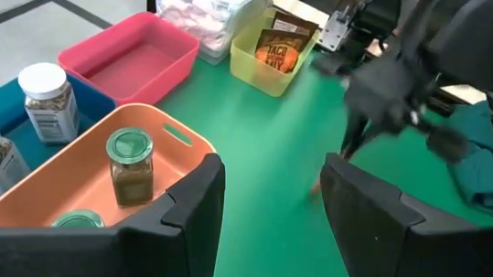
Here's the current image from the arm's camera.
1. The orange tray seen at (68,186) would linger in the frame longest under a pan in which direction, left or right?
left
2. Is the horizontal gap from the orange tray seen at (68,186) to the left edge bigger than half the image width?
no
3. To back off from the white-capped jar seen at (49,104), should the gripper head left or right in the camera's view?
right
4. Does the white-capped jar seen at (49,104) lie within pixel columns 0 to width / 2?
yes
